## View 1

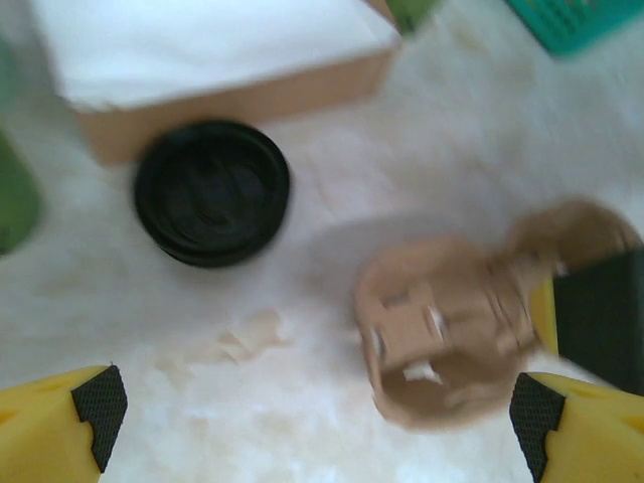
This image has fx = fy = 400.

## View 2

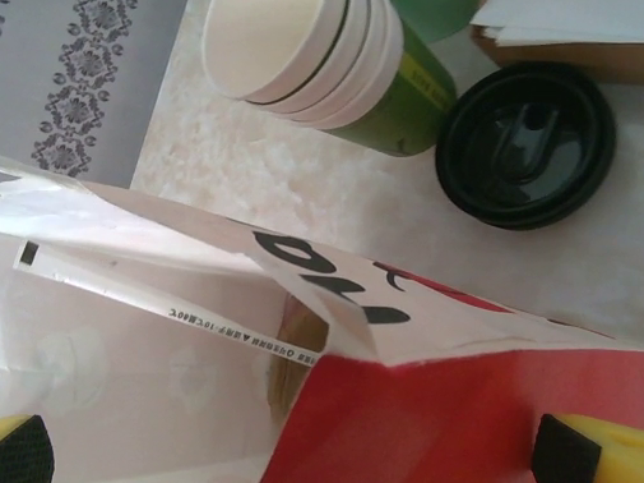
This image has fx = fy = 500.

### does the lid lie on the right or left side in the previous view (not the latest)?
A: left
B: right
A

